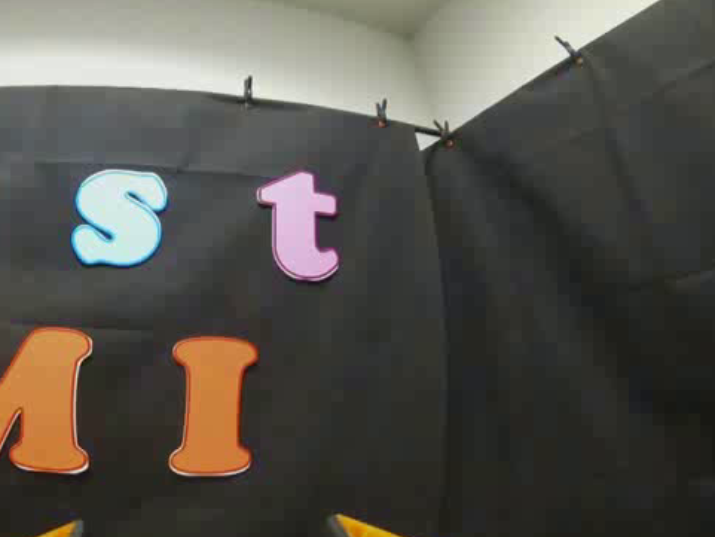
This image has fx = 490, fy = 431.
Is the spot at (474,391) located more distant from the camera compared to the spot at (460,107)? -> No
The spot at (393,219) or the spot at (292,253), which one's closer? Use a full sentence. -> Between the spot at (292,253) and the spot at (393,219), the one more in the foreground is the spot at (292,253).
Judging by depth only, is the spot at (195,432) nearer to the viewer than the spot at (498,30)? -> Yes
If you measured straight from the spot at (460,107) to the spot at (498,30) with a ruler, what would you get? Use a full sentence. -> The actual distance between the spot at (460,107) and the spot at (498,30) is close to 18.0 inches.
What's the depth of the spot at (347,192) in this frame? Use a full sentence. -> The depth of the spot at (347,192) is 46.3 inches.
